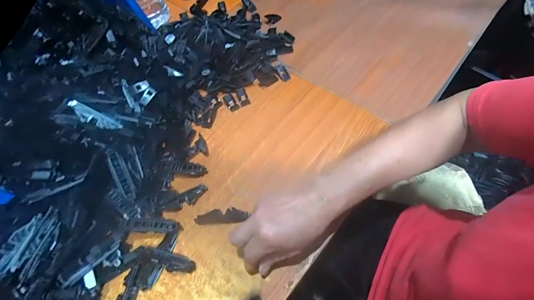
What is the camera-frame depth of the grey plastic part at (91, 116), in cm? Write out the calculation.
Opposite edges: (67, 103), (121, 129)
Actual size parallel to the image plane: about 9.5 cm
Size in the image = sqrt((121 - 67)^2 + (129 - 103)^2) = 60 px
Focal length: about 260 px
Depth = focal length * actual size / size in the image = 260 * 9.5 / 60 = 41.2 cm
